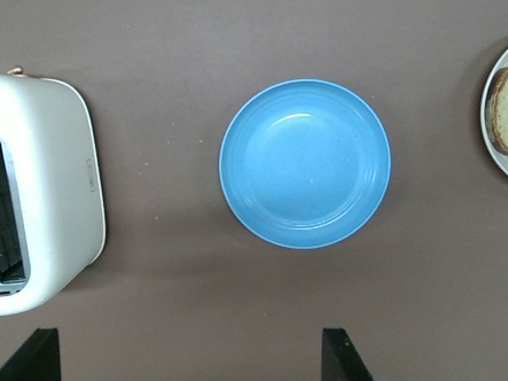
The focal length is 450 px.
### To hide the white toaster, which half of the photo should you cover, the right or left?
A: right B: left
B

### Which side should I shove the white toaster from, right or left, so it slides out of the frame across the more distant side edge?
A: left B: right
A

